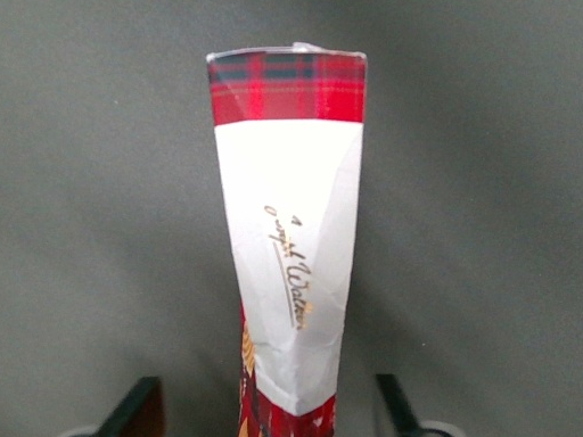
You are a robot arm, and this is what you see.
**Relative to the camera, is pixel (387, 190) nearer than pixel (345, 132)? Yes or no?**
No.

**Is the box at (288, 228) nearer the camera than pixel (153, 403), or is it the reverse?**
It looks like the box at (288, 228) is nearer.

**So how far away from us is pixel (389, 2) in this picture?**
Around 8.5 inches.

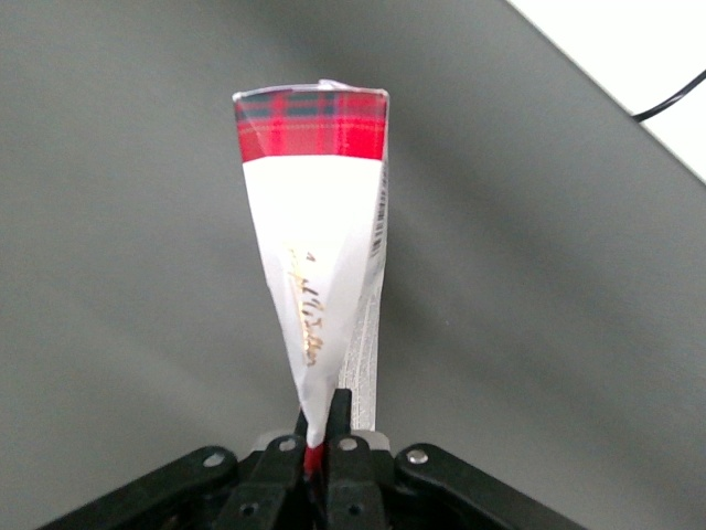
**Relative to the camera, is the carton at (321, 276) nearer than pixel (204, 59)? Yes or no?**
Yes.

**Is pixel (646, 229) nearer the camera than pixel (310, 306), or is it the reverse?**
It looks like pixel (310, 306) is nearer.

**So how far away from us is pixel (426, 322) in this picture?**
Around 13.3 inches.

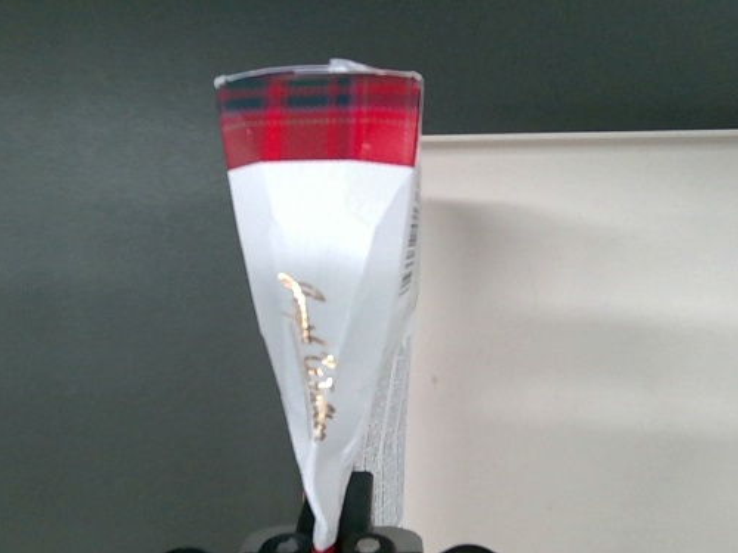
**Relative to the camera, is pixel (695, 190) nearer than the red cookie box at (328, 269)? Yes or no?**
No.

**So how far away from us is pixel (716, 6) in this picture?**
Around 11.4 inches.

